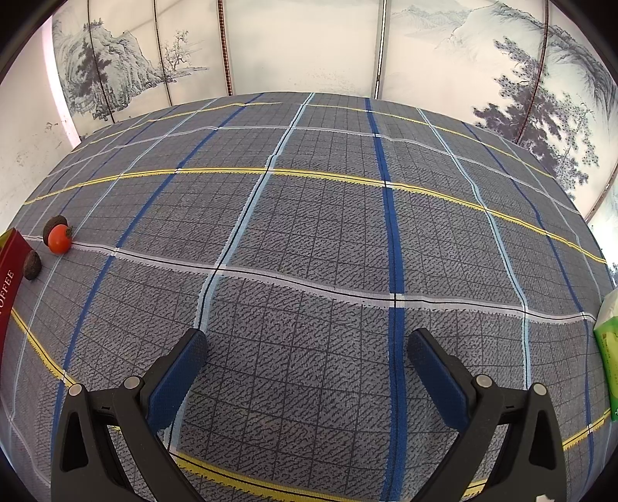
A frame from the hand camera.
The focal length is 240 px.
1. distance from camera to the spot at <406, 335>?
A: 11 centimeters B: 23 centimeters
A
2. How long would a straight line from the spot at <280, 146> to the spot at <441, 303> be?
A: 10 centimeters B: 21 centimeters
B
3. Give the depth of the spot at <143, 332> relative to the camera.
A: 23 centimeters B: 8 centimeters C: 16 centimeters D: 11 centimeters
D
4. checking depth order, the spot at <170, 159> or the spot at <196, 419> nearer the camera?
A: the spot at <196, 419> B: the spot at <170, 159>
A
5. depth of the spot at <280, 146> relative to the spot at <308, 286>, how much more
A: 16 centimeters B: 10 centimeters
B
